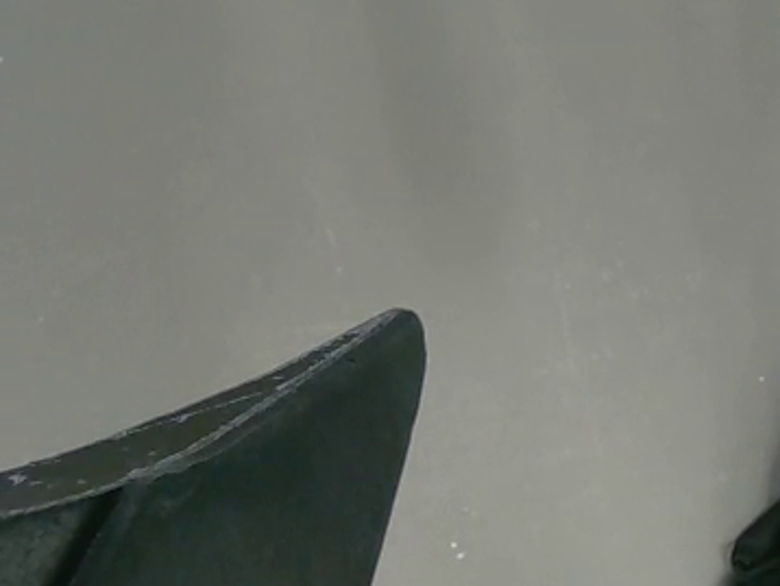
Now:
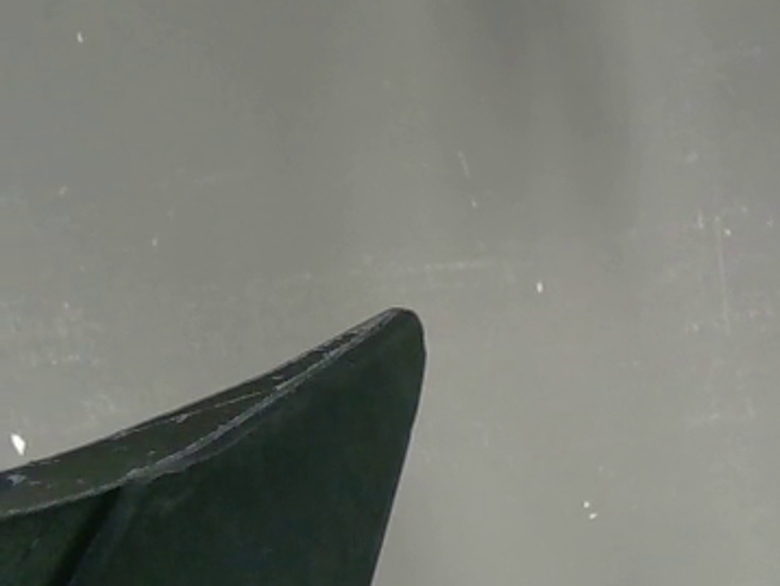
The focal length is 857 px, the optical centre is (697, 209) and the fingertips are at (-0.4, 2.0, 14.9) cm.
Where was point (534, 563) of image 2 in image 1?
out of view
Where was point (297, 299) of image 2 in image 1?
[177, 366]
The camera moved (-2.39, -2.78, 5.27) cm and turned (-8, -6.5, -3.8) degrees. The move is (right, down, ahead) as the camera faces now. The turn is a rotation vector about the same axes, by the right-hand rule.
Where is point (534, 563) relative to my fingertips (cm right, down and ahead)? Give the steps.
Same point in image 1: out of view, so can't triangulate
Depth by eye ≈ 30.9 cm
Right of the camera = (x − centre x) × depth / focal length = (534 − 697) × 30.9 / 857 = -5.9 cm
Down from the camera = (y − centre y) × depth / focal length = (563 − 209) × 30.9 / 857 = 12.8 cm
From the fingertips = (right, down, depth) − fingertips = (-5.9, 12.8, 30.9) − (-0.4, 2.0, 14.9) = (-5.5, 10.8, 16.0) cm
Would closing now pinch that exact spot? no
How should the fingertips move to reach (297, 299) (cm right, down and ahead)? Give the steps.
Same point in image 1: (177, 366)
Lens distortion: small
With the camera's turn undone = (177, 366) rotated by (8, 6.5, 3.8) degrees = (303, 210)
Parallax in y = 210 − 299 = -89 px
Pixels from centre = 210 − 209 = 1 px
Depth = (focal length × move down − pixels from centre × move ahead) / parallax = (857 × (-2.78) − 1 × 5.27) / (-89) = (-2382.46 − 5.27) / (-89) = -2387.73 / (-89) = 26.8 cm
Right of the camera = (x − centre x) × depth / focal length = (297 − 697) × 26.8 / 857 = -12.5 cm
Down from the camera = (y − centre y) × depth / focal length = (299 − 209) × 26.8 / 857 = 2.8 cm
From the fingertips = (right, down, depth) − fingertips = (-12.5, 2.8, 26.8) − (-0.4, 2.0, 14.9) = (-12.1, 0.8, 11.9) cm
Would closing now pinch that exact spot? no
